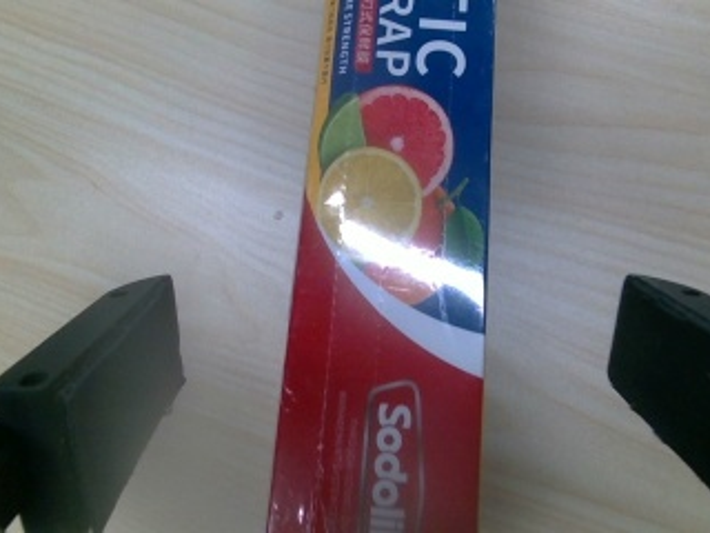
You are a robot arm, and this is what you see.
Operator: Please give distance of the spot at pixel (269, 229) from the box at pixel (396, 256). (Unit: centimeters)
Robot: Approximately 7.5 centimeters.
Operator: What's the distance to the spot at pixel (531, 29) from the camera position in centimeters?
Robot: Depth: 19.1 centimeters.
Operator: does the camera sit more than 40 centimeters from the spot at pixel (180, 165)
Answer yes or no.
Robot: no
